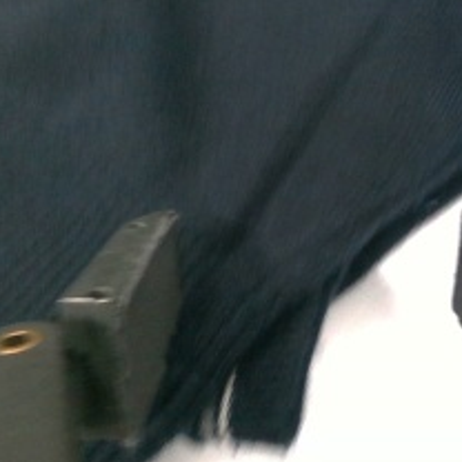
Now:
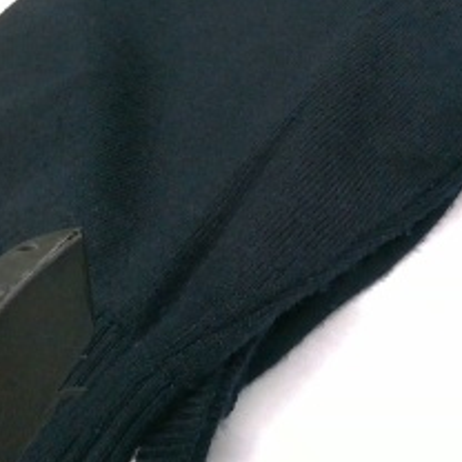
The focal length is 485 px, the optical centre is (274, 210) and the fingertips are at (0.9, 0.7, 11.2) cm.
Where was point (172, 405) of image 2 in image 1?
[278, 321]
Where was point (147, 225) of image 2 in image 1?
[218, 137]
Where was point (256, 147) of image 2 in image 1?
[335, 52]
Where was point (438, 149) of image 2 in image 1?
out of view
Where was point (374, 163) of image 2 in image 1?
out of view
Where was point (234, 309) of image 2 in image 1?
[333, 223]
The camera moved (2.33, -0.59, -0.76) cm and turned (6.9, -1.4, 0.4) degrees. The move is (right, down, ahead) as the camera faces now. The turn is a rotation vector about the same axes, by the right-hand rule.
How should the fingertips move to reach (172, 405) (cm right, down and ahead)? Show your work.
In image 1: (278, 321)
Lens distortion: small
Corrected for the turn = (278, 321) rotated by (-6.9, 1.4, -0.4) degrees = (291, 385)
Disparity in x = 291 - 172 = 119 px
Pixels from centre = 291 - 274 = 17 px
Depth = (focal length · move right - pixels from centre · move ahead) / disparity = (485 · 2.33 - 17 · (-0.76)) / 119 = (1130.05 - (-12.92)) / 119 = 1142.97 / 119 = 9.6 cm
Right of the camera = (x - centre x) · depth / focal length = (172 - 274) · 9.6 / 485 = -2.0 cm
Down from the camera = (y - centre y) · depth / focal length = (405 - 210) · 9.6 / 485 = 3.9 cm
Offset = (right, down, depth) - fingertips = (-2.0, 3.9, 9.6) - (0.9, 0.7, 11.2) = (-2.9, 3.2, -1.6) cm
Between the fingers? no
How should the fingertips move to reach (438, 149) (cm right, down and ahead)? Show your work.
In image 1: out of view, so can't triangulate
Depth by eye ≈ 15.0 cm
Right of the camera = (x - centre x) · depth / focal length = (438 - 274) · 15.0 / 485 = 5.1 cm
Down from the camera = (y - centre y) · depth / focal length = (149 - 210) · 15.0 / 485 = -1.9 cm
Offset = (right, down, depth) - fingertips = (5.1, -1.9, 15.0) - (0.9, 0.7, 11.2) = (4.2, -2.6, 3.8) cm
Between the fingers? no
